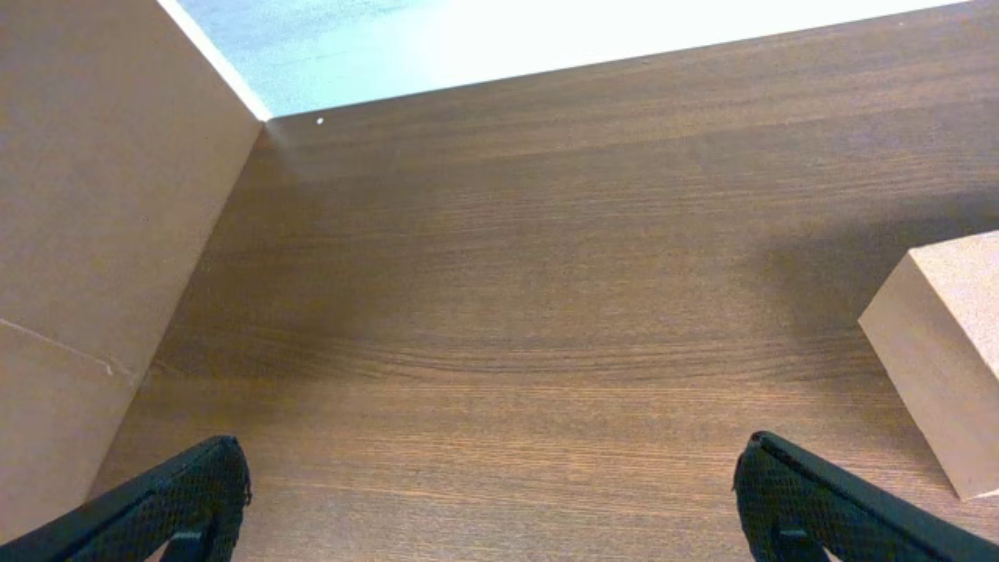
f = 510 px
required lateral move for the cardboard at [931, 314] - Right
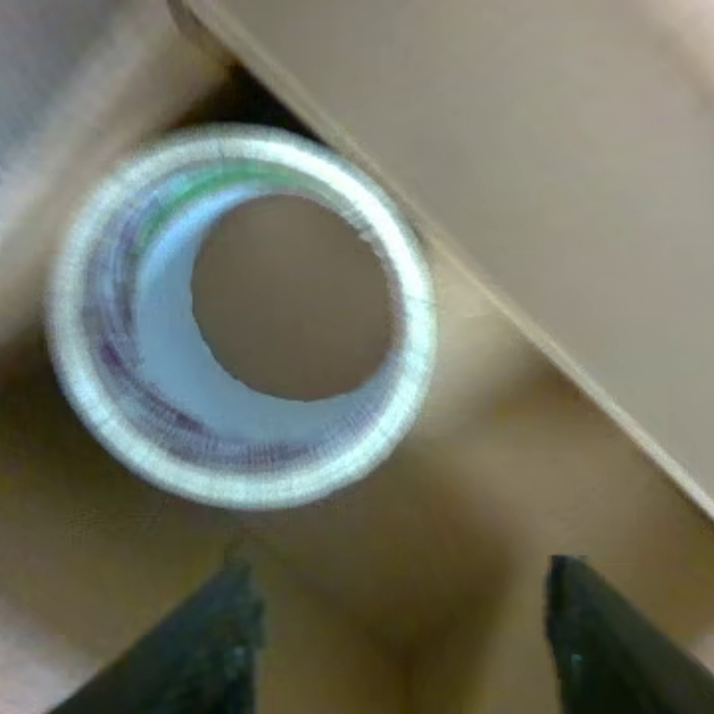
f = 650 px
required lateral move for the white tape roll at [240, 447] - Left
